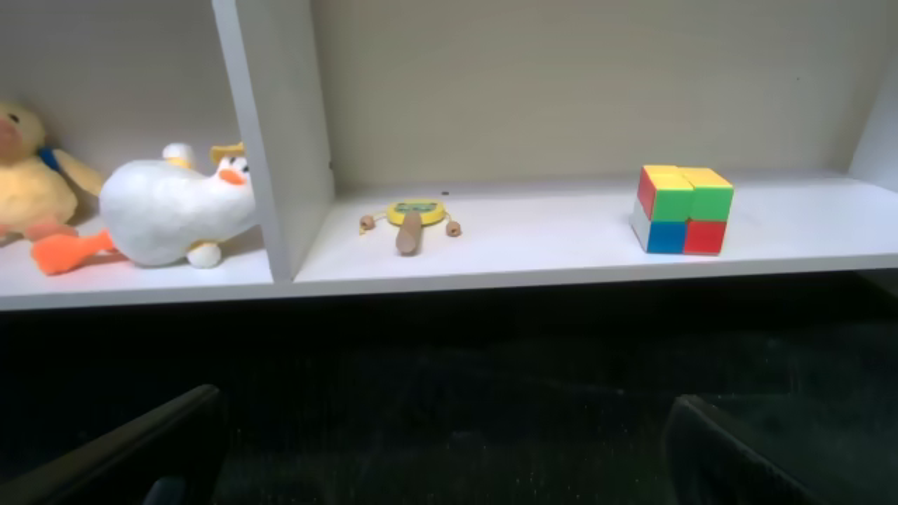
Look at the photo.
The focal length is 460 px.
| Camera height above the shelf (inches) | 6.3 |
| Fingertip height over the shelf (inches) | 3.4 |
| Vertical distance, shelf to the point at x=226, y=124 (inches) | 3.1 |
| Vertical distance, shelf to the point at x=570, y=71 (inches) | 4.2 |
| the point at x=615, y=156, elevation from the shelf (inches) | 0.8 |
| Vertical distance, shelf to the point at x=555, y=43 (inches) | 5.1 |
